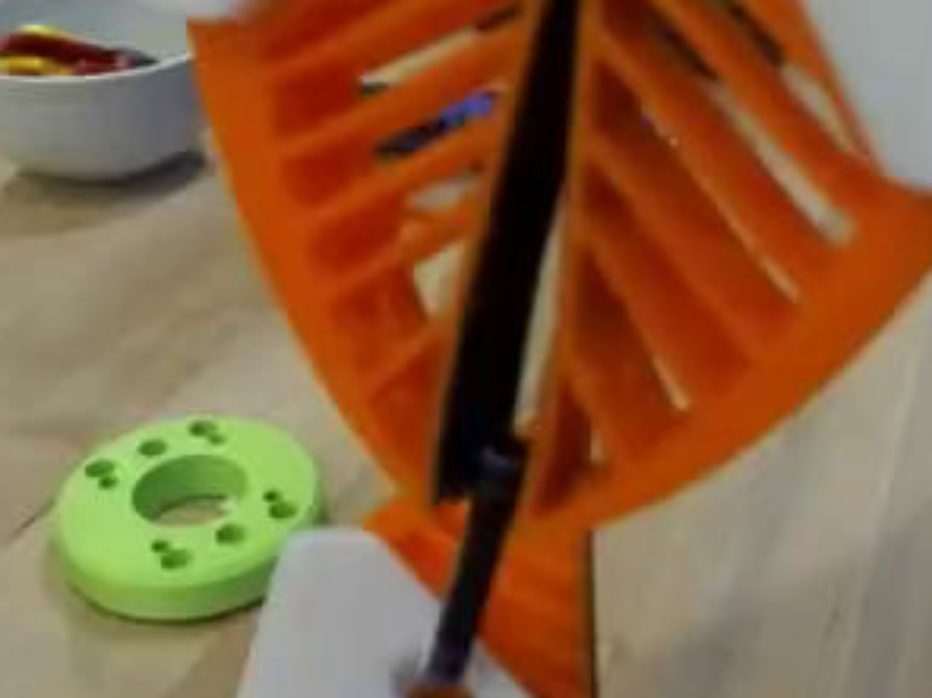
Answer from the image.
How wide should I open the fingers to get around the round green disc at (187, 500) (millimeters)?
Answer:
86
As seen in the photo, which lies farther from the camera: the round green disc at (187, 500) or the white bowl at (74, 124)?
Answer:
white bowl
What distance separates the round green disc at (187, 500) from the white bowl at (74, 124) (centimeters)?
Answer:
25.1
